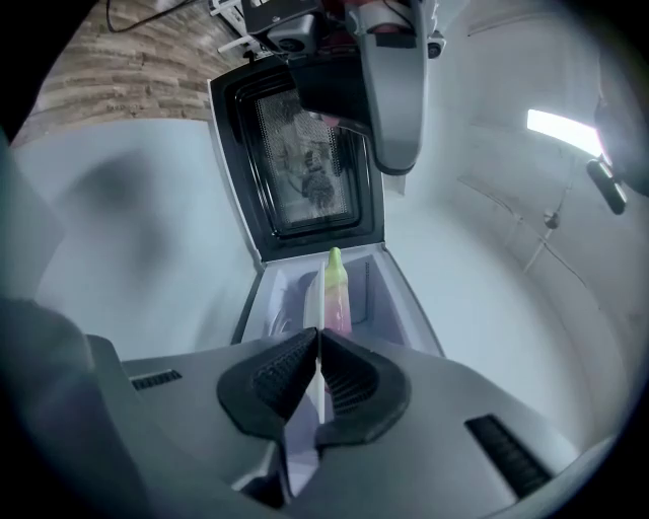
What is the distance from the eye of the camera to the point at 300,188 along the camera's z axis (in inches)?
9.53

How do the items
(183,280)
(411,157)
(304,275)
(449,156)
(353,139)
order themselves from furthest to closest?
(449,156), (304,275), (353,139), (183,280), (411,157)

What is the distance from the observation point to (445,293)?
110.5cm

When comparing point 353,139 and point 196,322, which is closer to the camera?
point 196,322

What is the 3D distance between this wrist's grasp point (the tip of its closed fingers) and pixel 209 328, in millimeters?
140

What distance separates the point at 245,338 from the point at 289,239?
0.576 ft

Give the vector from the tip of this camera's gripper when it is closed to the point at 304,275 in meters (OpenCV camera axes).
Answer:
(-0.029, -0.011, 0.201)

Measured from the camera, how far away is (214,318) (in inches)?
6.37

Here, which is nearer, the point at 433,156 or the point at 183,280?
the point at 183,280

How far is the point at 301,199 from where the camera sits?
25.1 centimetres

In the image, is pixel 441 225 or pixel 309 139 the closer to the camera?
pixel 309 139

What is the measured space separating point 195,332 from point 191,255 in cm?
8.7

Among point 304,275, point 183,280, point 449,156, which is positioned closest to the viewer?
point 183,280

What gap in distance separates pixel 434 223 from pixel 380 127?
2.383 metres

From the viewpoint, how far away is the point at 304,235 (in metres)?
0.272

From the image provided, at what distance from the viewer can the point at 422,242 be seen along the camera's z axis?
162.4 cm

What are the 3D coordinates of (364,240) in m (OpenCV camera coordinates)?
(0.075, -0.025, 0.268)

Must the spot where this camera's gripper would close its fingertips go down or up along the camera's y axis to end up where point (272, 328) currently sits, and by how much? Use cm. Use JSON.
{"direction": "down", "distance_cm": 6.2}

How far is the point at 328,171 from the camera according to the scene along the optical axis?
0.227m

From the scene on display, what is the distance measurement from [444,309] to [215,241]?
1477 millimetres

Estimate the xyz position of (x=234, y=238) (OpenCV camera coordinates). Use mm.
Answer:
(-145, -26, 233)

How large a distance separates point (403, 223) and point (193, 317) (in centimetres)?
228.9

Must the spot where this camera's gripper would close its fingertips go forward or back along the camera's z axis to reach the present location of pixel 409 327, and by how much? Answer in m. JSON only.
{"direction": "forward", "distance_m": 0.047}

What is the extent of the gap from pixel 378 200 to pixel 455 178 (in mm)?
2989

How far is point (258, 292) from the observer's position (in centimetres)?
24.9

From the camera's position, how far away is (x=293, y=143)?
207 millimetres

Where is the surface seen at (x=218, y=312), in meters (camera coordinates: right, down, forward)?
(-0.136, 0.076, 0.171)
